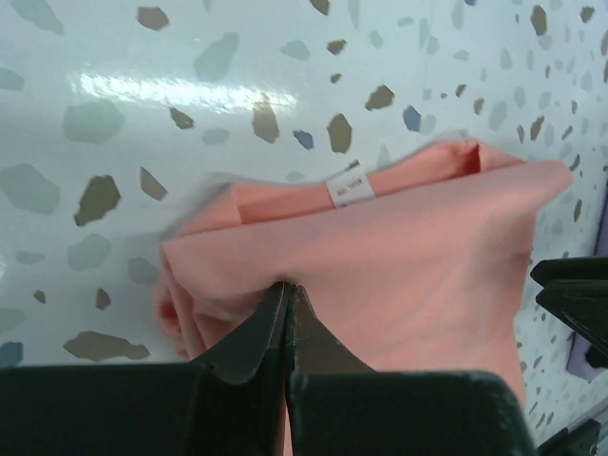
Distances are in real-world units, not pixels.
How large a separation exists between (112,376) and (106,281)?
126 mm

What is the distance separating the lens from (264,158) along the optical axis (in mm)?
165

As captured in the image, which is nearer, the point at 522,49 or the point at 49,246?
the point at 49,246

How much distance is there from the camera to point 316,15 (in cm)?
16.3

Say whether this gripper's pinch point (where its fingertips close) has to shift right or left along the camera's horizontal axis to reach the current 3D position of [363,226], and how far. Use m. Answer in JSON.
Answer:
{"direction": "right", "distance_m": 0.033}

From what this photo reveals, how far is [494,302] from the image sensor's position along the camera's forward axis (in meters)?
0.255

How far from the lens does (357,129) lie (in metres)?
0.188

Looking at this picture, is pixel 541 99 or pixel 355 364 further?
pixel 541 99

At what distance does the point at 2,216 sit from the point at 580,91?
14.72 inches

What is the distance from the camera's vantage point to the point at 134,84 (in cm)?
13.3

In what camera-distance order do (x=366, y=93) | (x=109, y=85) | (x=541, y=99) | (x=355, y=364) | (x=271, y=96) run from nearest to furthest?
(x=355, y=364), (x=109, y=85), (x=271, y=96), (x=366, y=93), (x=541, y=99)

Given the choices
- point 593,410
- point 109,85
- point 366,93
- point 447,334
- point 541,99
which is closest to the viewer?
point 109,85

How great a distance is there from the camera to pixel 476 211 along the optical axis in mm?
204

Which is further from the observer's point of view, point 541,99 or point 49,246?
point 541,99

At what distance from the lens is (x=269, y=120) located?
0.532 feet

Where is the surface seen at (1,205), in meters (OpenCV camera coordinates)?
(-0.102, -0.008, 0.121)

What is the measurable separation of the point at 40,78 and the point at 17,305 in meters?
0.078

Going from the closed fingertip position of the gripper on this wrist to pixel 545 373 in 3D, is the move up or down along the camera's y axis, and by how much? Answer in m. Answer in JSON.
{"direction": "down", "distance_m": 0.121}

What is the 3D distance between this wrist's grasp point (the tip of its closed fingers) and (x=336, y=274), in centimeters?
2.7

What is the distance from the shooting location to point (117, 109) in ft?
0.432

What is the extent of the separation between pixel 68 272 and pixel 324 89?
0.131 m

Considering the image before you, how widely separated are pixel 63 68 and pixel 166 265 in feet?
0.248

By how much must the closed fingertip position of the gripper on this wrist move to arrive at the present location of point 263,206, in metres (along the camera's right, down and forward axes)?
(-0.012, -0.035, 0.014)

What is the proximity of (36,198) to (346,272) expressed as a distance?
0.122 metres

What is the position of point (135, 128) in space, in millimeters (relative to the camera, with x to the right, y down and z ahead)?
(-65, -38, 136)

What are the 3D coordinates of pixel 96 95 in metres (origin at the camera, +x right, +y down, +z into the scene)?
(-0.074, -0.047, 0.128)

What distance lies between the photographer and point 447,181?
0.672 feet
